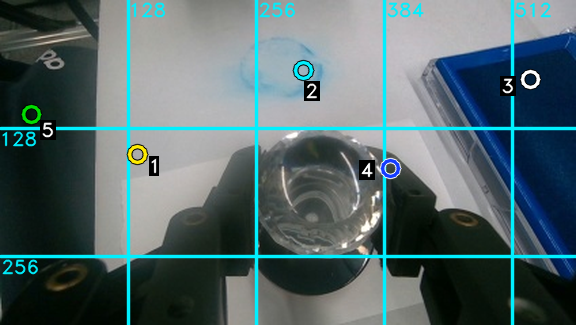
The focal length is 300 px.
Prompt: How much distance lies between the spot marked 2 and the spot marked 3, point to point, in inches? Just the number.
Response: 4.7

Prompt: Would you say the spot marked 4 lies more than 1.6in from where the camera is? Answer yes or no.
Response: Yes.

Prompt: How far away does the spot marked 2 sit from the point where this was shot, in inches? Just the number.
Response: 6.8

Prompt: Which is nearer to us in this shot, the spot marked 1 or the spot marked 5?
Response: spot marked 1

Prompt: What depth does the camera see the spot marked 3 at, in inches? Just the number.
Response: 6.0

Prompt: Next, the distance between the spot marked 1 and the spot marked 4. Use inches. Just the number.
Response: 4.9

